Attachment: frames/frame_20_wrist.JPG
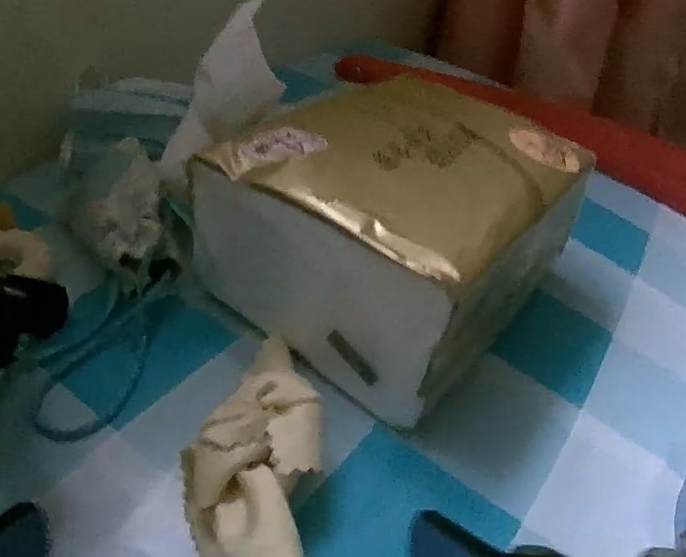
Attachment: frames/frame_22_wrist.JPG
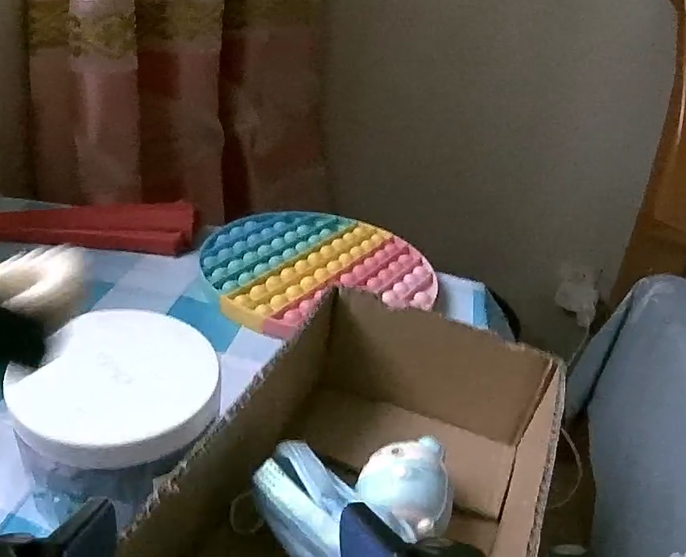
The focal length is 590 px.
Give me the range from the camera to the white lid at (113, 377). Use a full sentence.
The camera depth at the white lid at (113, 377) is 24.3cm.
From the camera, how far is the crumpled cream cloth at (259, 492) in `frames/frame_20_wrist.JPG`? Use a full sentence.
The distance between the lens and the crumpled cream cloth at (259, 492) in `frames/frame_20_wrist.JPG` is 13.7cm.
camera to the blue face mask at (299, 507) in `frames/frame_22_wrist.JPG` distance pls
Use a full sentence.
From where the picture was taken, the blue face mask at (299, 507) in `frames/frame_22_wrist.JPG` is about 22.2cm away.
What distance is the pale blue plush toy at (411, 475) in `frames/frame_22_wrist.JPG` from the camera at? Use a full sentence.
Measured from the camera, the pale blue plush toy at (411, 475) in `frames/frame_22_wrist.JPG` is 24.8cm away.
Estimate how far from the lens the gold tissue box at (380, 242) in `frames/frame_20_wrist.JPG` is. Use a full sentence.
From the lens, the gold tissue box at (380, 242) in `frames/frame_20_wrist.JPG` is about 15.7cm away.
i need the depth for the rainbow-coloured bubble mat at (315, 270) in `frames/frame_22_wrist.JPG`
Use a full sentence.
The z-distance from the camera to the rainbow-coloured bubble mat at (315, 270) in `frames/frame_22_wrist.JPG` is 48.9cm.
